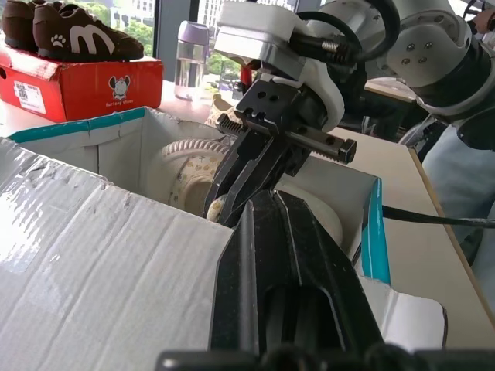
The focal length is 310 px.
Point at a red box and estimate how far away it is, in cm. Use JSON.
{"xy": [63, 92], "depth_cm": 41.2}
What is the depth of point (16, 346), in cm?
13.0
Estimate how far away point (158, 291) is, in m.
0.13
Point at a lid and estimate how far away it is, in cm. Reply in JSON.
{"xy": [193, 32], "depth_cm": 64.7}
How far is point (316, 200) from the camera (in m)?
0.24
